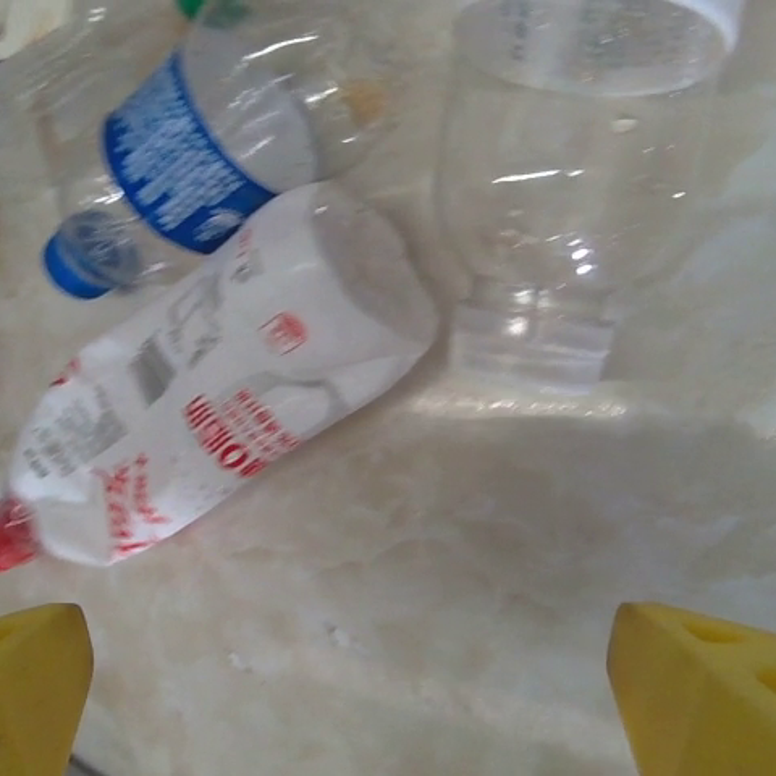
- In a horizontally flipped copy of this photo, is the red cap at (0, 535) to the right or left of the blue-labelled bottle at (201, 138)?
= right
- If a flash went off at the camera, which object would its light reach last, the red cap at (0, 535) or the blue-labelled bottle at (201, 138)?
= the red cap
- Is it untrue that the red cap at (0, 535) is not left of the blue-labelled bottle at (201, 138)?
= yes
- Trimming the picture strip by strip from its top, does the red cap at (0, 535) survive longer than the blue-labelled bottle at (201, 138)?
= yes
